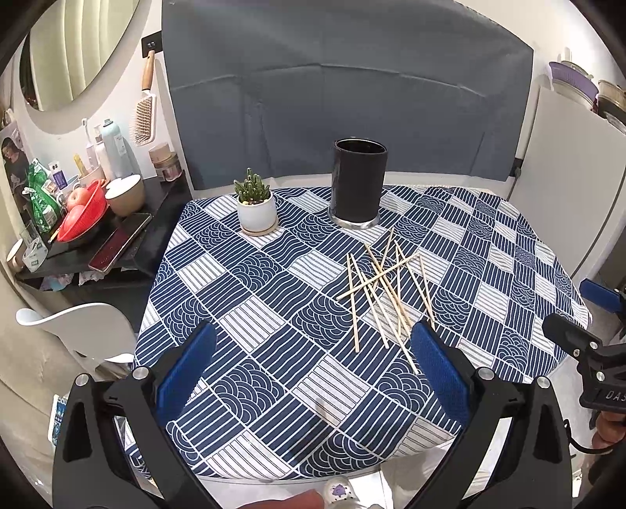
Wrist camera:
will need to grip the black cylindrical holder, how wide is it
Give it in centimeters. Number only.
=> 9.9
Find the real distance, not the image one, between the small green spiky plant at column 250, row 191 and the chopstick at column 357, row 269. Give it in centimeters. Number only.
=> 23.9
